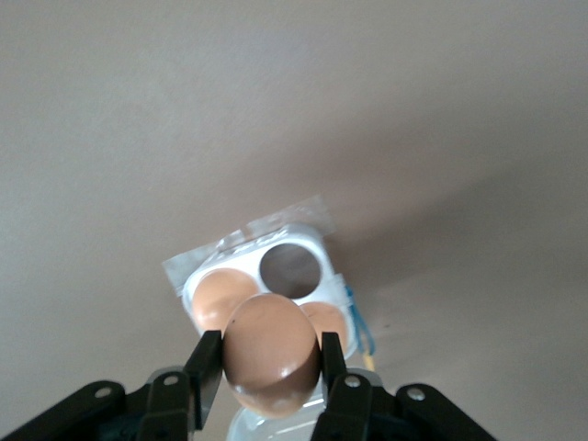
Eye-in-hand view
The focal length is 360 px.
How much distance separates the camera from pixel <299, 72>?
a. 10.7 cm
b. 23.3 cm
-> b.
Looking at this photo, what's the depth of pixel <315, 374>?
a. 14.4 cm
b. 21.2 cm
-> a.
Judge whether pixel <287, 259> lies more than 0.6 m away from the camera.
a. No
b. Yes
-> a.
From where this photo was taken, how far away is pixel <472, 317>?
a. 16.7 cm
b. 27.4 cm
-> b.
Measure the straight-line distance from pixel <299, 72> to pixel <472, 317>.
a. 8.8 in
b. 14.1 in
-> a.
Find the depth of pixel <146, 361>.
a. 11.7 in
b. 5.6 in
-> a.
